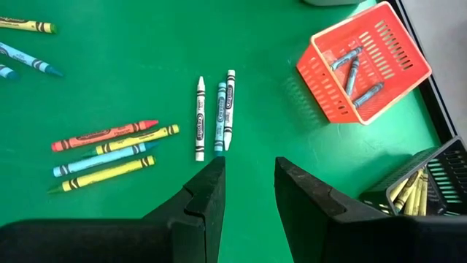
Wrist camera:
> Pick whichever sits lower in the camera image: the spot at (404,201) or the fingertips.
In the camera image, the spot at (404,201) appears lower than the fingertips.
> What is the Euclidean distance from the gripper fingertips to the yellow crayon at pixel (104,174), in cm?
Distance is 16.4 cm.
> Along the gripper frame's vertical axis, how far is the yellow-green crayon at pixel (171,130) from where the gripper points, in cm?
It's 2.8 cm down.
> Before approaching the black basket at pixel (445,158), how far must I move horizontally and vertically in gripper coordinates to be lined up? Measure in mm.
The gripper should go 274 mm right and 90 mm down.
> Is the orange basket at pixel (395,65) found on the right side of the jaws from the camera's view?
yes
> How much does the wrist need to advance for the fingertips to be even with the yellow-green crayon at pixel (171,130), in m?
0.128 m forward.
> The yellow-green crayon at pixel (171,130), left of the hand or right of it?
I'd say left.
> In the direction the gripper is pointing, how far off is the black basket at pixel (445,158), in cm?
18.8 cm or so.
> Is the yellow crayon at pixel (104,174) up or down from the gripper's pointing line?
It's down in the gripper's frame.
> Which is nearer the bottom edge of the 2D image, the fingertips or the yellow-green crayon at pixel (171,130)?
The fingertips are nearer the bottom of the 2D image than the yellow-green crayon at pixel (171,130).
